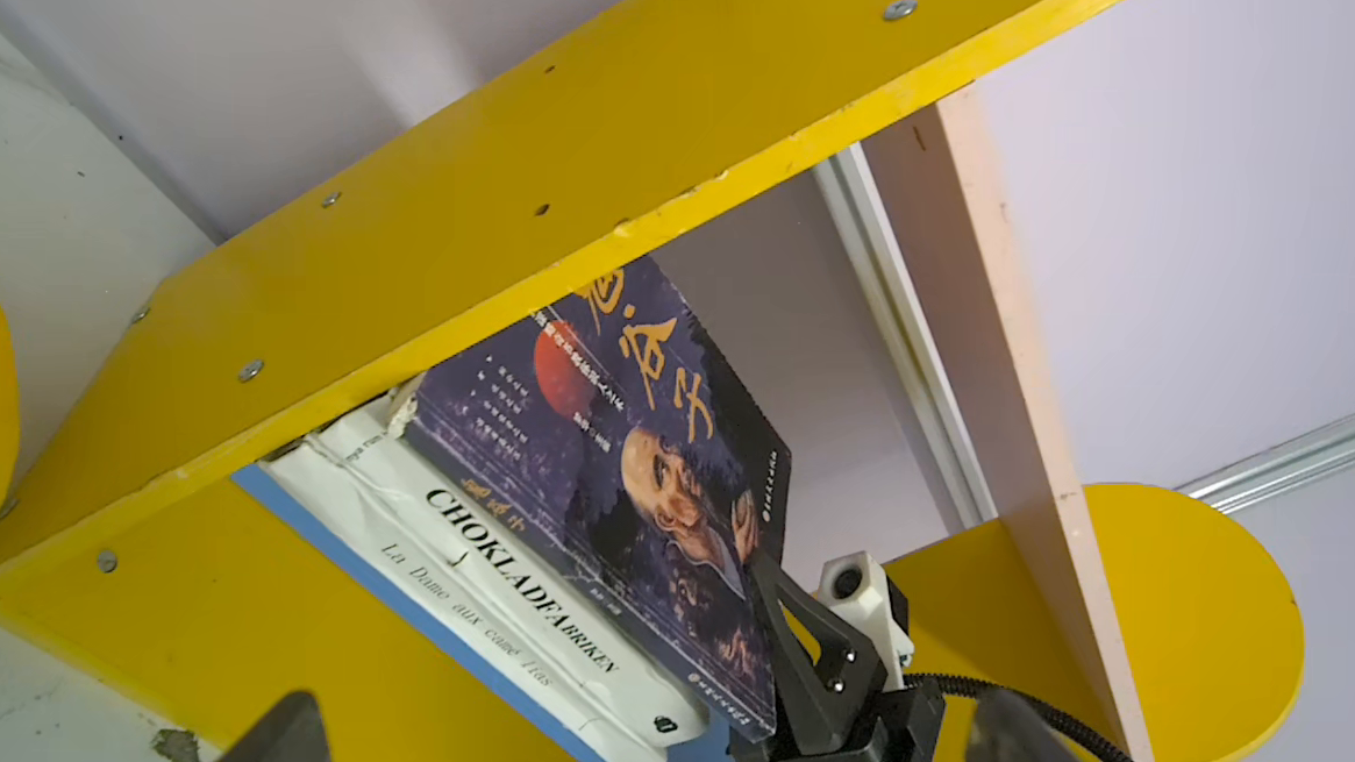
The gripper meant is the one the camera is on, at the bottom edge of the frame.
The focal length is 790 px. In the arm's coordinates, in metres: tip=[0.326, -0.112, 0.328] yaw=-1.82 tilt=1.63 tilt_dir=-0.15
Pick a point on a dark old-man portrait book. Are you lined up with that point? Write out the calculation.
Dark old-man portrait book: at (626, 477)
Where the gripper would land, going straight down: below the image
Offset right in the image ≈ 0.083 m
Offset up in the image ≈ 0.215 m
Image right, in the arm's axes = (cos(yaw), sin(yaw)) = (cos(-1.82), sin(-1.82)) = (-0.247, -0.969)
Image up, in the arm's axes = (-sin(yaw), cos(yaw)) = (0.969, -0.247)
Move = offset right · image right + offset up · image up = 0.083 · (-0.247, -0.969) + 0.215 · (0.969, -0.247) = (0.188, -0.134) m
Goal = tip + move = (0.326, -0.112) + (0.188, -0.134) = (0.514, -0.246) m
Length of the move = √(0.188² + (-0.134)²) = 0.231 m
Lined up (within 0.02 m)? 0.231 ≥ 0.02, so no
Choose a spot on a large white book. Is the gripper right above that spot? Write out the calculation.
Large white book: at (518, 592)
Where the gripper would land, going straight down: below the image
Offset right in the image ≈ 0.099 m
Offset up in the image ≈ 0.200 m
Image right, in the arm's axes = (cos(yaw), sin(yaw)) = (cos(-1.82), sin(-1.82)) = (-0.247, -0.969)
Image up, in the arm's axes = (-sin(yaw), cos(yaw)) = (0.969, -0.247)
Move = offset right · image right + offset up · image up = 0.099 · (-0.247, -0.969) + 0.200 · (0.969, -0.247) = (0.169, -0.145) m
Goal = tip + move = (0.326, -0.112) + (0.169, -0.145) = (0.495, -0.257) m
Length of the move = √(0.169² + (-0.145)²) = 0.223 m
Lined up (within 0.02 m)? 0.223 ≥ 0.02, so no
